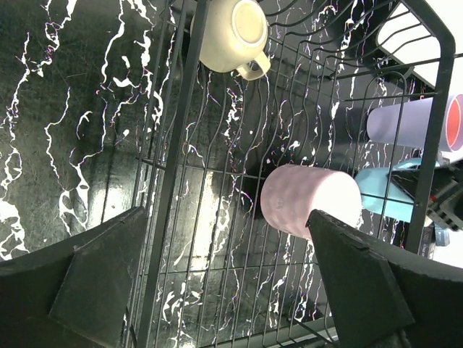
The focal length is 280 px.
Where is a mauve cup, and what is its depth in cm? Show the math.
Position in the image: (294, 190)
Opposite edges: (261, 194), (361, 211)
Size in pixels = sqrt((361 - 261)^2 + (211 - 194)^2) = 101 px
Real size: about 12.0 cm
Depth = focal length * real size / size in pixels = 280 * 12.0 / 101 = 33.3 cm
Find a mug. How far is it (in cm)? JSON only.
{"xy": [235, 30], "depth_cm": 24.6}
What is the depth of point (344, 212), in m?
0.316
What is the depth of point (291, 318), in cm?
45.4
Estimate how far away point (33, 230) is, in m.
0.248
